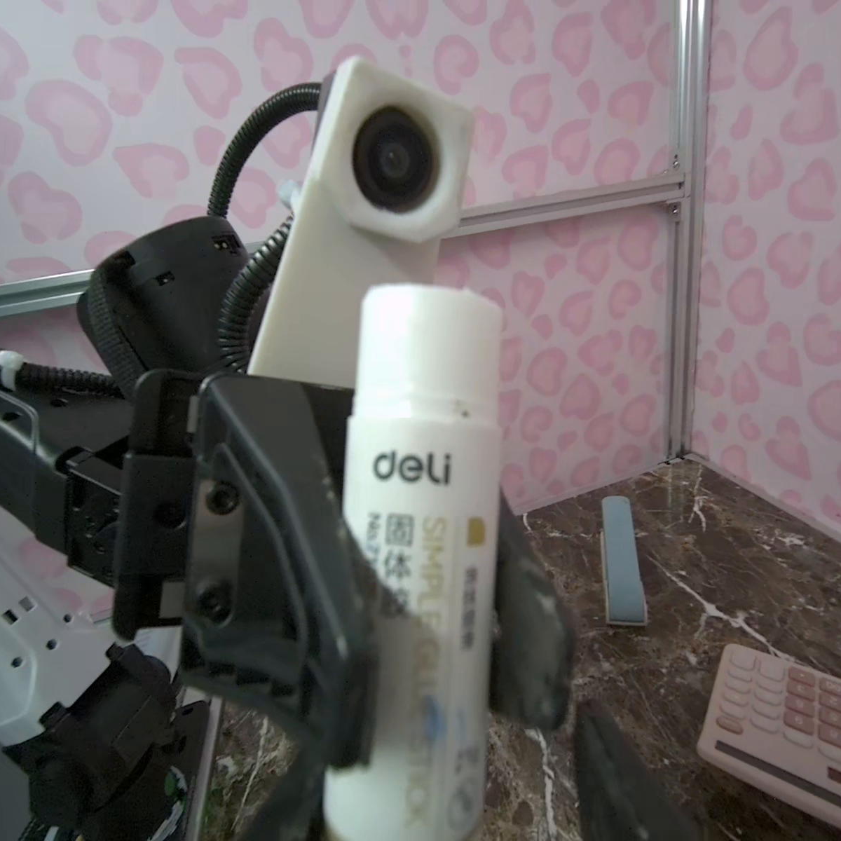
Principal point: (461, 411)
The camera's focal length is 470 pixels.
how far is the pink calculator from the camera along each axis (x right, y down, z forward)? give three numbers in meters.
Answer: 0.256, 0.219, 0.357
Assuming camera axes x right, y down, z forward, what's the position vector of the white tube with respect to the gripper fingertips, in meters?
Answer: -0.005, -0.047, -0.028
